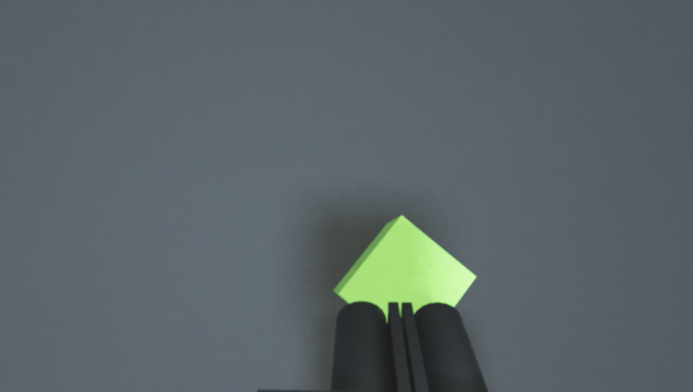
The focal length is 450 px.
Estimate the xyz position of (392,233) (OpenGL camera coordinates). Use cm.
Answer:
(1.5, -1.3, -15.0)

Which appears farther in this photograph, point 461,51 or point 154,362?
point 461,51

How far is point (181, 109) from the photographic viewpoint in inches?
6.97

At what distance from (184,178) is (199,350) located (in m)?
0.064

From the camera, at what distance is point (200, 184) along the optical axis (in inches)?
6.80

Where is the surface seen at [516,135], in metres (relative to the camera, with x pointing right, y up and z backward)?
(0.071, 0.025, -0.189)

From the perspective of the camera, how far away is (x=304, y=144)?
0.589 feet

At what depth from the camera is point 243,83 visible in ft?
0.595

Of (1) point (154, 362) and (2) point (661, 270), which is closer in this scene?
(1) point (154, 362)

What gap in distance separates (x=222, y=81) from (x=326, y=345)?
0.363ft

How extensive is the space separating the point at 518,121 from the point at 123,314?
0.172m

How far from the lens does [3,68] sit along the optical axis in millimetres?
173

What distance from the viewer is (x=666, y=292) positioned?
7.23 inches

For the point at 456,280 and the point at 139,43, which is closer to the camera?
the point at 456,280

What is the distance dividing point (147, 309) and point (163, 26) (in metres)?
0.111

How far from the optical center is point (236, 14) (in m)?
0.186

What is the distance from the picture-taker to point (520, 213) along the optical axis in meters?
0.183
